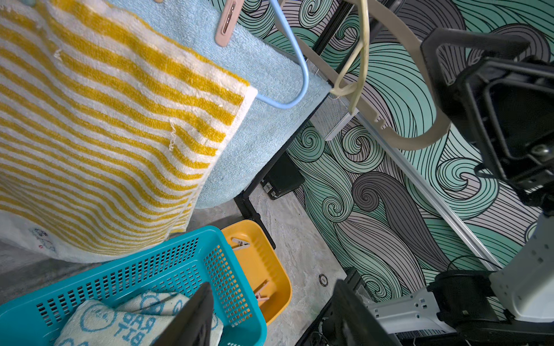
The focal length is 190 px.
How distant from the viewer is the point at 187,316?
7.0 centimetres

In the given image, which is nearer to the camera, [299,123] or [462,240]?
[299,123]

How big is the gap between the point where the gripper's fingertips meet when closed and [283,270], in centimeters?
51.2

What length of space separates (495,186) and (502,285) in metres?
0.348

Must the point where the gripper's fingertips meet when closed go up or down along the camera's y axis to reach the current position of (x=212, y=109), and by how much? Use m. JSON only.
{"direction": "up", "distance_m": 0.097}

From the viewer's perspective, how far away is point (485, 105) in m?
0.118

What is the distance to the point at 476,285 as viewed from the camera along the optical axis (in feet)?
1.137

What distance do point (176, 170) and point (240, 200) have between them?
1.689ft

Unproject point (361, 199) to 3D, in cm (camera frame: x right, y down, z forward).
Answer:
(35.4, 8.7, 78.0)

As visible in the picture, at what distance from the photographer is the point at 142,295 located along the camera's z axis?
391 millimetres

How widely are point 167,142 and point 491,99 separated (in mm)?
225

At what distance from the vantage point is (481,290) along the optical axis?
34.4cm

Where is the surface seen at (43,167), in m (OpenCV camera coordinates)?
(-0.216, -0.008, 0.182)

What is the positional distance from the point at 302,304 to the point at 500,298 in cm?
44.5

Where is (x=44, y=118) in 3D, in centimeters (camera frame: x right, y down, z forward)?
(-18.1, -4.4, 15.3)

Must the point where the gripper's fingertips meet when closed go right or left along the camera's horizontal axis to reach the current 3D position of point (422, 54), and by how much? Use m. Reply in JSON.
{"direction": "right", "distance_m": 0.131}

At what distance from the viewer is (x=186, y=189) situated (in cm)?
19.0

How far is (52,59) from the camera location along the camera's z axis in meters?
0.127

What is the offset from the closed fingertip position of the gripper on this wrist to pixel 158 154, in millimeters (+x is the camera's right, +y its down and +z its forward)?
(-102, -68, 76)

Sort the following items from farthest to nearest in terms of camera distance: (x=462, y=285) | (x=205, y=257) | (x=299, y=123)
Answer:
(x=205, y=257)
(x=462, y=285)
(x=299, y=123)

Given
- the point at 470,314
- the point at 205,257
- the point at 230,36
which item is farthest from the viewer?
the point at 205,257

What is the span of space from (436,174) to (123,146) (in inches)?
30.59

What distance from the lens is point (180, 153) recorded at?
6.43 inches

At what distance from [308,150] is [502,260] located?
685mm

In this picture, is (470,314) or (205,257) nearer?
(470,314)

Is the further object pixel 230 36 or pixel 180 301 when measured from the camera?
pixel 180 301

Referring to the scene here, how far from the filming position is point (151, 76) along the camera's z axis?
13.2cm
